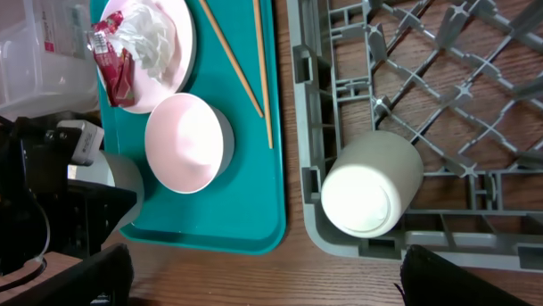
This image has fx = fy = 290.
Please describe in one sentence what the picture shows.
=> The picture shows a wooden surface with a teal tray holding a pink cup, a plate with discarded waste and two thin sticks, beside a grey rack containing a pale cup, with parts of a black gripper visible at the edges.
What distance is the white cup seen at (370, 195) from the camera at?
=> 20 cm.
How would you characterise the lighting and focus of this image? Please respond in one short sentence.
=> The lighting is adequate but somewhat dim towards the edges, and the main objects are reasonably clear.
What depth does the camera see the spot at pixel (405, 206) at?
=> 20 cm.
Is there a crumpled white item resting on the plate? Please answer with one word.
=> Yes
